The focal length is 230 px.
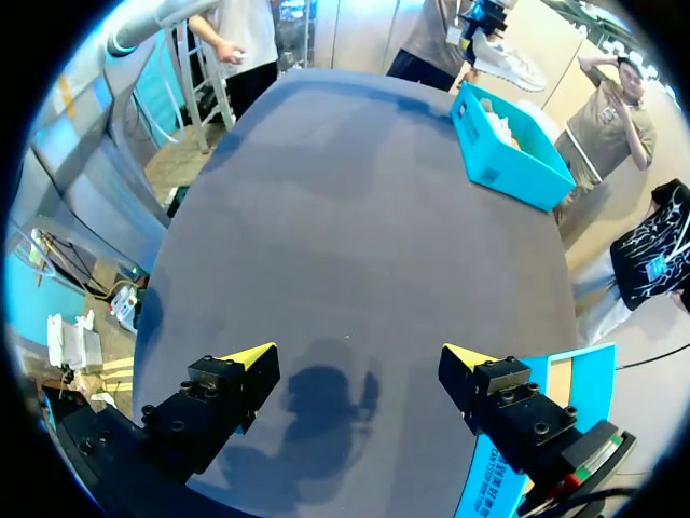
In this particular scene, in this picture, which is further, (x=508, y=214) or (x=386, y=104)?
(x=386, y=104)

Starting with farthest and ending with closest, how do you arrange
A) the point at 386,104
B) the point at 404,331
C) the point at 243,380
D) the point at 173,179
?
the point at 173,179
the point at 386,104
the point at 404,331
the point at 243,380

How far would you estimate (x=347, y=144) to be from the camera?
1.555 feet

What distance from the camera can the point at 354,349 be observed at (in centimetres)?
31.4

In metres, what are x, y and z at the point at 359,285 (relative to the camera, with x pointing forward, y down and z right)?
(0.351, 0.031, -0.001)

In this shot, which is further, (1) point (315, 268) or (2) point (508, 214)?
(2) point (508, 214)

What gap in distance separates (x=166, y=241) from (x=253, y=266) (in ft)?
0.74

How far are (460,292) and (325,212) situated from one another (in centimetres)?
27.9

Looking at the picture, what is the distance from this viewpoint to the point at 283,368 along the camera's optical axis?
0.951 ft

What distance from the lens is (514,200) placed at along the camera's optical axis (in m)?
0.48

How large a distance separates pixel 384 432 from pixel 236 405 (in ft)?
0.96

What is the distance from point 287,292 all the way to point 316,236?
0.11m

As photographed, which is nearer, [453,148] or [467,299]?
[467,299]

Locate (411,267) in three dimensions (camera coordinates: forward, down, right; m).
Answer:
(0.373, 0.003, 0.085)

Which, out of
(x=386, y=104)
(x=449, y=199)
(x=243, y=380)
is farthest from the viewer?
(x=386, y=104)

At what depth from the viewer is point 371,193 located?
0.42 m

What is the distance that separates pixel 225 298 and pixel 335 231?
0.709 feet

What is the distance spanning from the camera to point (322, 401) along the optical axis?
0.914 ft

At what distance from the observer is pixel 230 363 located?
79 mm

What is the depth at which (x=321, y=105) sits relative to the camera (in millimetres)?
540

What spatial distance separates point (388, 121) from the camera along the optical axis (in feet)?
1.75

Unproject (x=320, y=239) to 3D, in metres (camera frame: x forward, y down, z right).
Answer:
(0.373, -0.044, -0.066)

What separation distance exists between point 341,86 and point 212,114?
167.2cm
